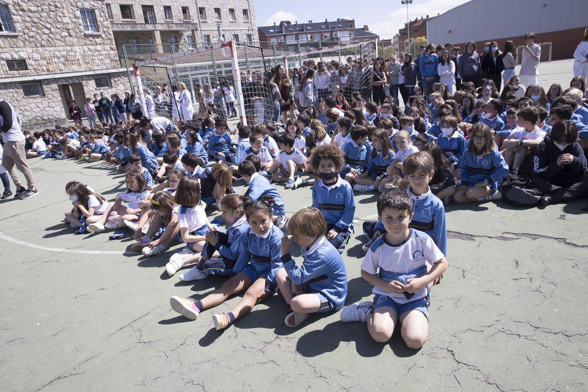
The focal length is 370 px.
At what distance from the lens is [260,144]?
7.56 m

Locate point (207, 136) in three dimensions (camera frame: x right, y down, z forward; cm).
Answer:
(-240, -164, 1019)

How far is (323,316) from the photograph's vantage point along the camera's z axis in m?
3.30

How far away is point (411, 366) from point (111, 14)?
42503mm

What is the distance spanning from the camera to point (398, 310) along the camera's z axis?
115 inches

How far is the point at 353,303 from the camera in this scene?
3.44 m

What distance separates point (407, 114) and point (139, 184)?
5.64m

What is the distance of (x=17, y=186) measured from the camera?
9.15 metres

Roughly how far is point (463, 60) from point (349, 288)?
9.63m

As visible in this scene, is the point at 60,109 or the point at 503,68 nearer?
the point at 503,68

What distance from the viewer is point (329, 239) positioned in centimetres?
422

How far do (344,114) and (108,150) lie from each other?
27.7 ft

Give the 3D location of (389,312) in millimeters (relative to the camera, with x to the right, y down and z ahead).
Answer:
(734, 896, 2840)

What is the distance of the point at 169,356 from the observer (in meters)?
3.04

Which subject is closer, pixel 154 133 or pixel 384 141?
pixel 384 141

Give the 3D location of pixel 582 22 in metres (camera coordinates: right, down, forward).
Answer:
(21.37, -12.84, 27.30)

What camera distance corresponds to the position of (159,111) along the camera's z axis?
15.8m

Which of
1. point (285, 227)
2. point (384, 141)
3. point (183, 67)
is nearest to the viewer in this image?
point (285, 227)

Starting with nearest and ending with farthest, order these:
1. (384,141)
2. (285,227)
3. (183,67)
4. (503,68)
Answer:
1. (285,227)
2. (384,141)
3. (503,68)
4. (183,67)

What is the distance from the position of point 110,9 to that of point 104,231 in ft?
124

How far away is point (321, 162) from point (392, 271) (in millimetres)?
1845

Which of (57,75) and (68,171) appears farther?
(57,75)

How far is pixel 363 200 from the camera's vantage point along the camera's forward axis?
609 centimetres
